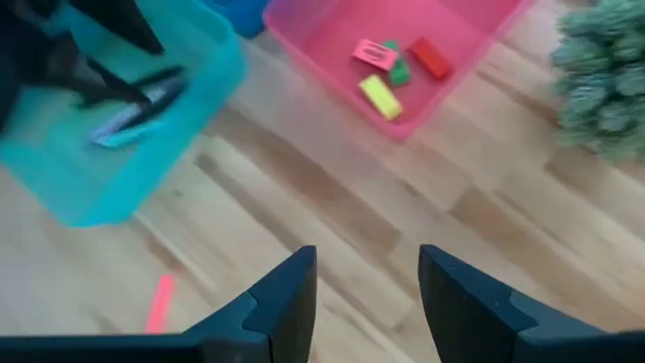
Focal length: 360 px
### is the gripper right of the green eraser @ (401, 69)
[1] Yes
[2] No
[2] No

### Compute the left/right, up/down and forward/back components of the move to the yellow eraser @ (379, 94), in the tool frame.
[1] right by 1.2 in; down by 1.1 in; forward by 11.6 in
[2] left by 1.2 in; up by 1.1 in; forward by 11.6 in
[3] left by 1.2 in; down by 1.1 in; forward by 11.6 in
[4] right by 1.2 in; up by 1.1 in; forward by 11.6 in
[4] right by 1.2 in; up by 1.1 in; forward by 11.6 in

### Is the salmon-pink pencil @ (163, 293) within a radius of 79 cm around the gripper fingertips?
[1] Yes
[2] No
[1] Yes

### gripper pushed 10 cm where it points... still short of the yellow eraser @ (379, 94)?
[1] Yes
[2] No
[1] Yes

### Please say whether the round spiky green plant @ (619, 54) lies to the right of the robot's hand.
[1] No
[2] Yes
[2] Yes

